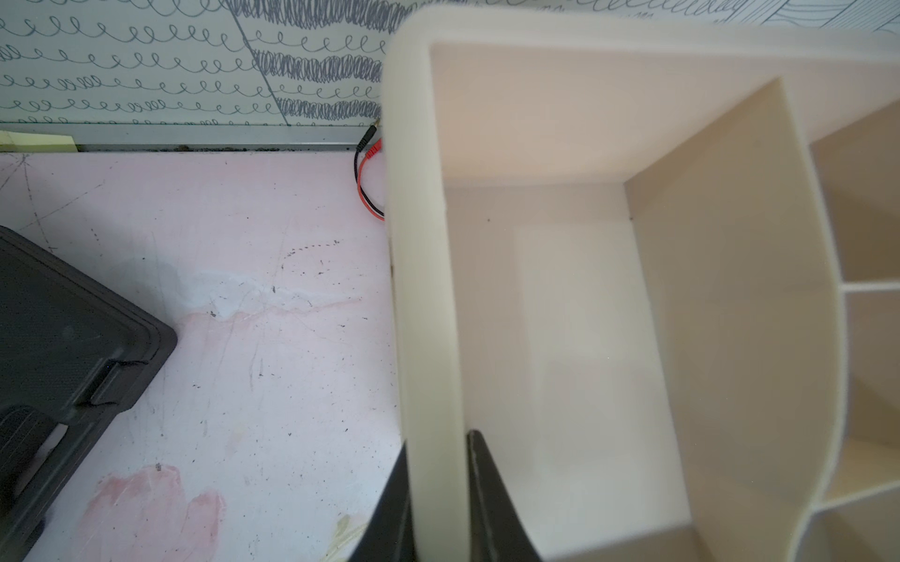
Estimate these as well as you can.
What is the Euclidean distance from the gripper fingertips to the black case near (86, 350)? Reply in plain English.
That's about 28.7 centimetres.
